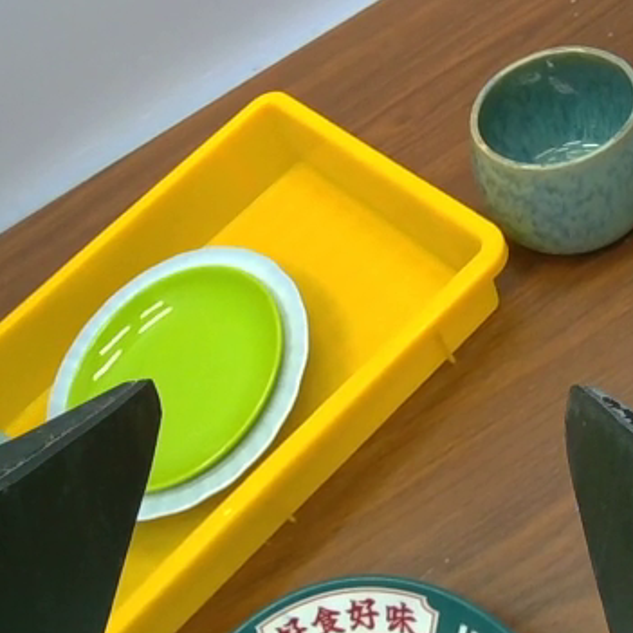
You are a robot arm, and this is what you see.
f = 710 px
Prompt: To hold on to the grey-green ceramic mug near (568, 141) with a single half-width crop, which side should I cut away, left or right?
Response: Left.

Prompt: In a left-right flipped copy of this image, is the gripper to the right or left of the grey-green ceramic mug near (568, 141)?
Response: Right.

